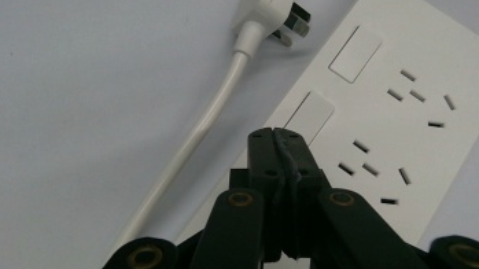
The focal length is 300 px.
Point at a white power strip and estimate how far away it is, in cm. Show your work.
Position in the image: (389, 103)
Opposite edges: (316, 58), (465, 153)
Size in the image = sqrt((465 - 316)^2 + (153 - 58)^2) = 177 px
Physical size ≈ 8.2 cm
Distance = focal length * physical size / size in the image = 300 * 8.2 / 177 = 13.9 cm
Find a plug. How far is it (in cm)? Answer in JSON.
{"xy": [269, 10], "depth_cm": 13.8}
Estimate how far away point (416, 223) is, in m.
0.129
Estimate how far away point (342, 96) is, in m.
0.138
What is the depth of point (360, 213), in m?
0.070
